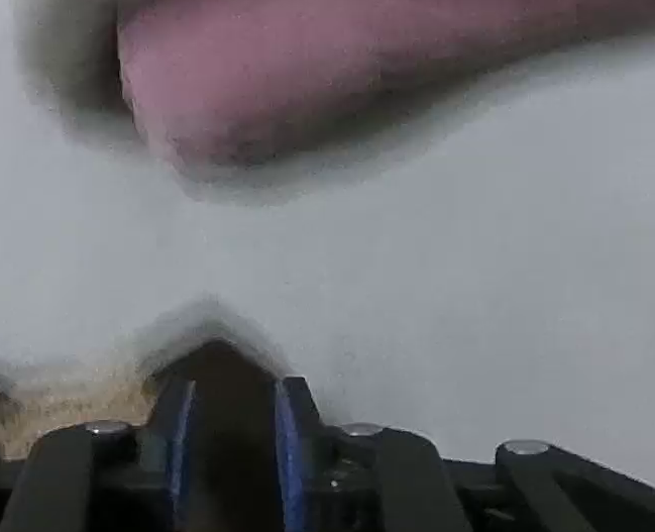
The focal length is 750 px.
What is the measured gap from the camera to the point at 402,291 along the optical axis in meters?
0.242

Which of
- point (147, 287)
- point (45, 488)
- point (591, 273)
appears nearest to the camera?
point (45, 488)

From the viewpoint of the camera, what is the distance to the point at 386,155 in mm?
290

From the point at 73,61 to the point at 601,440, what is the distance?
32.6cm

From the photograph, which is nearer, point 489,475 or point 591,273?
point 489,475

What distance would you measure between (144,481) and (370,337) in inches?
5.77

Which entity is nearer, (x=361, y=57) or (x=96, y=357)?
(x=96, y=357)

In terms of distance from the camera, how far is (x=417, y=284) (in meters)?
0.242

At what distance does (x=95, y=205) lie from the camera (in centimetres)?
32.2

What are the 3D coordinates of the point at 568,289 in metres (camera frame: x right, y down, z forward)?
(0.074, 0.008, 0.223)

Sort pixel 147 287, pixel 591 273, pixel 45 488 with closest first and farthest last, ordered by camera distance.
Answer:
pixel 45 488 → pixel 591 273 → pixel 147 287

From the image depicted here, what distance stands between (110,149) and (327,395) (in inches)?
7.53

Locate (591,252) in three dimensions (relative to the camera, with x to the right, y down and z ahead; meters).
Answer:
(0.084, -0.003, 0.229)

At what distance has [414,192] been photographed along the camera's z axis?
0.271m

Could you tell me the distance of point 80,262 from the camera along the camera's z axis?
0.975 feet

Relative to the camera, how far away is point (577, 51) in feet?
0.989

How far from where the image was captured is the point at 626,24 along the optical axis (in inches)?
12.03

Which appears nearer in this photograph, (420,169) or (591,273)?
(591,273)

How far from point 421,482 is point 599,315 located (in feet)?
0.477

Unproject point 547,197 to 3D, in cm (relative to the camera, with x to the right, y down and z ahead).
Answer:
(7.6, -2.3, 25.1)

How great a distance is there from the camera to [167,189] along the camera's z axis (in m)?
0.315

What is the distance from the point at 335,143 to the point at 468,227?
76 millimetres

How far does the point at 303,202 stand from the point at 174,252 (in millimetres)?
53
